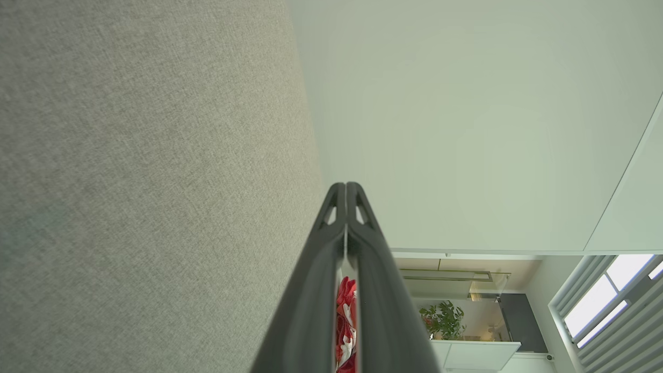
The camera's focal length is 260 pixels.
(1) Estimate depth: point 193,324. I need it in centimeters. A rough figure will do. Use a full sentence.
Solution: Looking through the camera, point 193,324 is about 17 cm away.
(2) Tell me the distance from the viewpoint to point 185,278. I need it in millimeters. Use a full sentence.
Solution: The distance from the camera to point 185,278 is 163 mm.
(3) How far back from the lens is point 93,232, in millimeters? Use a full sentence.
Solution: From the viewpoint of this photo, point 93,232 is 116 mm away.
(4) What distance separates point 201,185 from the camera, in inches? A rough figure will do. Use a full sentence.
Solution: Point 201,185 is at a depth of 7 in.
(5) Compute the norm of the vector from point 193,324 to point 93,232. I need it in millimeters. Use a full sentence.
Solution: The actual distance between point 193,324 and point 93,232 is close to 90 mm.
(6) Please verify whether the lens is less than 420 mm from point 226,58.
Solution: yep
